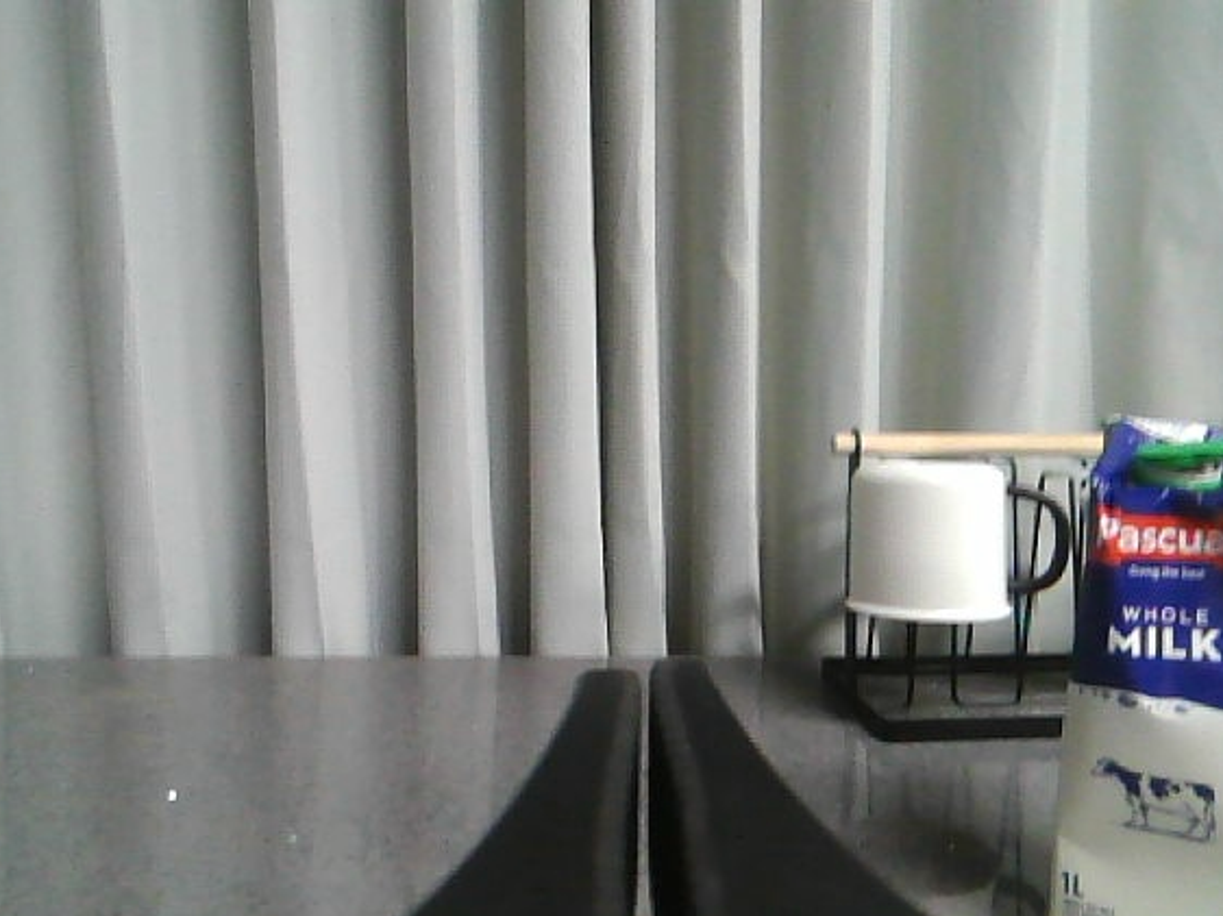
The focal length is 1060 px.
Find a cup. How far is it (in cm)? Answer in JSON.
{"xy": [930, 521], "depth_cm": 60.2}
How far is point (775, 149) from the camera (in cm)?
78.2
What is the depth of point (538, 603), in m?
0.790
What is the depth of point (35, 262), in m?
0.759
